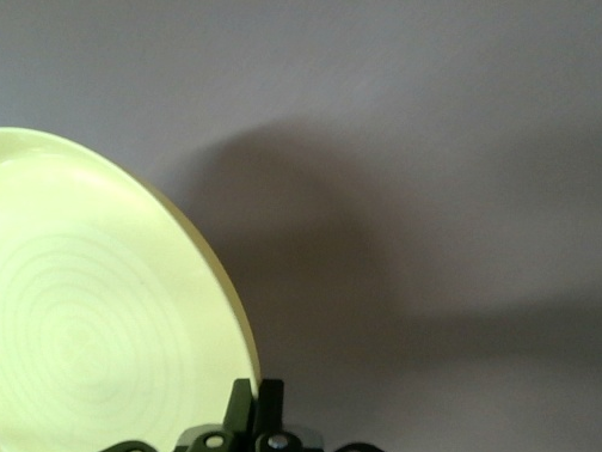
Measured from the camera, the farther of the surface at (496, 401) and the surface at (66, 74) is the surface at (66, 74).
The surface at (579, 440) lies at roughly 0.205 m from the camera.
Seen from the camera, the surface at (290, 117) lies at a depth of 0.228 m.
Between the surface at (208, 182) and the surface at (320, 4), the one that lies farther from the camera is the surface at (208, 182).
